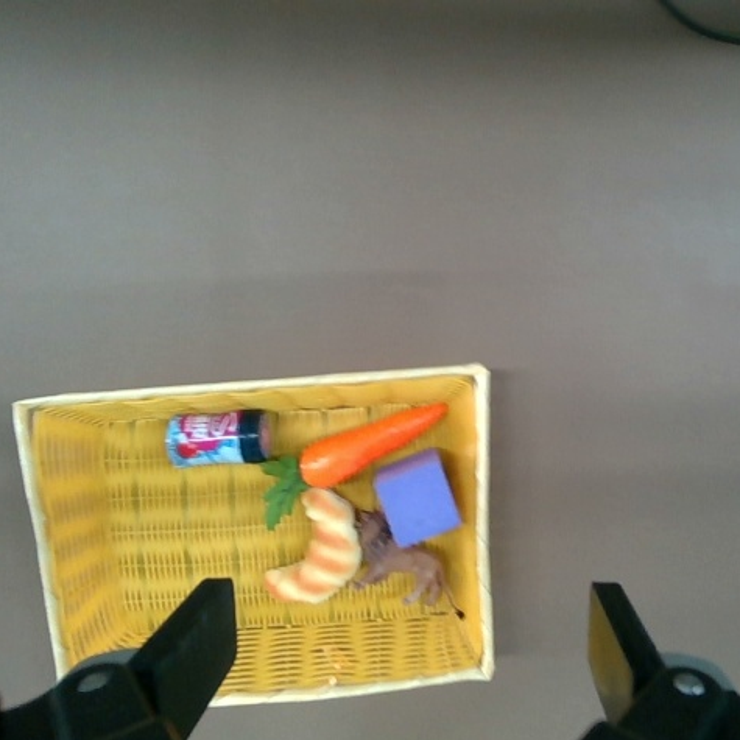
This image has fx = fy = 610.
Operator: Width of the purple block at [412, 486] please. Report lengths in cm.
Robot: In reality, the purple block at [412, 486] is 6.0 centimetres wide.
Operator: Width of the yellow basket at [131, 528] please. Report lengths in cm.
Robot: In reality, the yellow basket at [131, 528] is 38.3 centimetres wide.
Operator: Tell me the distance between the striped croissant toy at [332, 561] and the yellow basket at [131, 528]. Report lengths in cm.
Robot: The real-world distance between the striped croissant toy at [332, 561] and the yellow basket at [131, 528] is approximately 19.8 centimetres.
